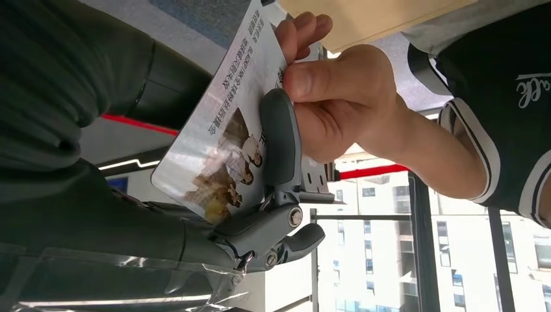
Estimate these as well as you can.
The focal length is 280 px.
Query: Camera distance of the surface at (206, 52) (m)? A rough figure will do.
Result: About 2.02 m
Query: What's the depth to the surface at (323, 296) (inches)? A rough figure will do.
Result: About 147 in
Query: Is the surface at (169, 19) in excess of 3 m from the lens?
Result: No
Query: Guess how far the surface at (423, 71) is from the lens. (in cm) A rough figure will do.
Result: About 84 cm
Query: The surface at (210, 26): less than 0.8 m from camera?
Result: No
